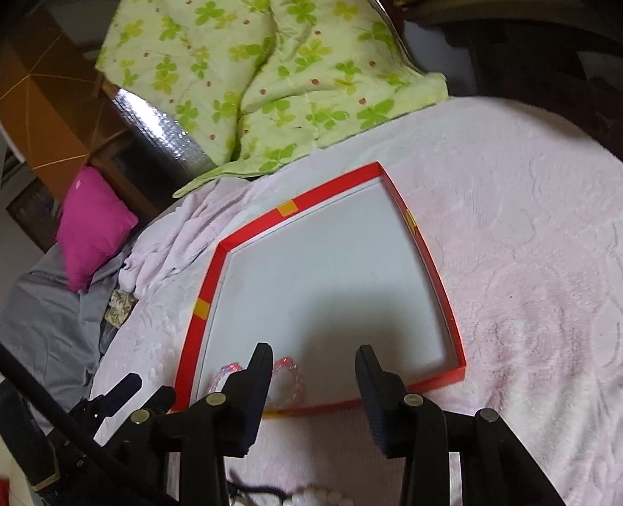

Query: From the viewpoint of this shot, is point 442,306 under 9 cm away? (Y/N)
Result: N
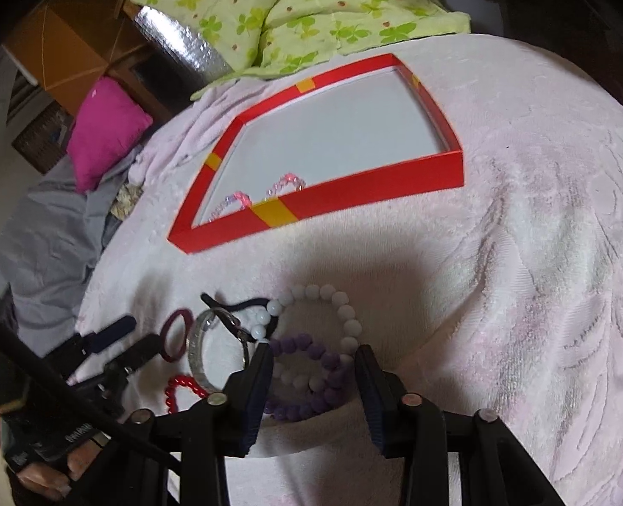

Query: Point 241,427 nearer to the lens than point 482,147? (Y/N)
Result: Y
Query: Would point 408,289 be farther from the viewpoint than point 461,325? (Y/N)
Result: Y
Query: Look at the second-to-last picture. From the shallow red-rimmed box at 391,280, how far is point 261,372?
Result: about 14.9 cm
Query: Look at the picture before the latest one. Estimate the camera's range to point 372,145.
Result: about 42.7 cm
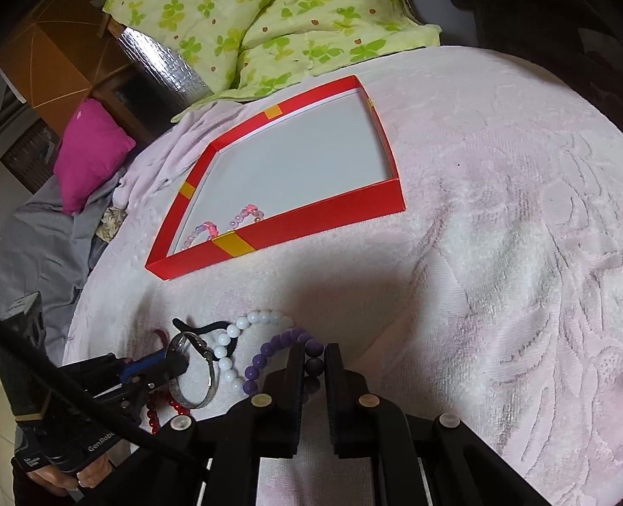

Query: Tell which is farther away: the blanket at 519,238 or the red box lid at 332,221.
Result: the red box lid
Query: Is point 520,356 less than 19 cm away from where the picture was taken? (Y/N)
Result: Y
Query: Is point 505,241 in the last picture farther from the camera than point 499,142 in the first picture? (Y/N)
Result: N
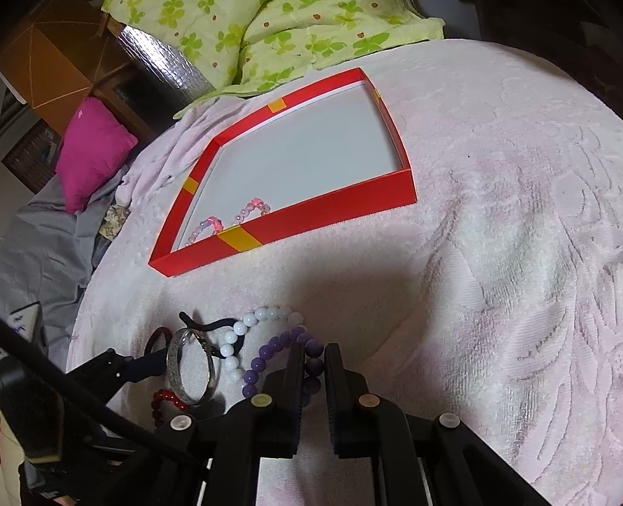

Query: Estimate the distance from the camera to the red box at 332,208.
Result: about 17.4 cm
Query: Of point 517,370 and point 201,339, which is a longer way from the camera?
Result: point 201,339
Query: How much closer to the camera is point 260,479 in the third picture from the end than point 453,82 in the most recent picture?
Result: 13.3 cm
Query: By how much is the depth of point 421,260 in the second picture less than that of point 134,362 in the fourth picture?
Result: 3.2 cm
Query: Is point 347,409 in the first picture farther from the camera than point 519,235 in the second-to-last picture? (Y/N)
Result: Y
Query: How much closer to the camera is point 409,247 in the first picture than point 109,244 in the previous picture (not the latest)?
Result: 34.0 cm
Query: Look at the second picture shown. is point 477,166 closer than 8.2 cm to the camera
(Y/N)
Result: N
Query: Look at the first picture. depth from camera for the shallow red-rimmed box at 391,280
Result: about 21.3 cm
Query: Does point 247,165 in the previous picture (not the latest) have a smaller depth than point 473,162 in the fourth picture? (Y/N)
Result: N
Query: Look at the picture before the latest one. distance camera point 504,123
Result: about 18.7 cm
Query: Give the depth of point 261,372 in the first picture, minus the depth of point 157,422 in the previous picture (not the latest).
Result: -7.2 cm
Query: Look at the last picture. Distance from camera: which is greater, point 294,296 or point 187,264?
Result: point 187,264
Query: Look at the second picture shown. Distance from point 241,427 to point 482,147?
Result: about 23.2 cm
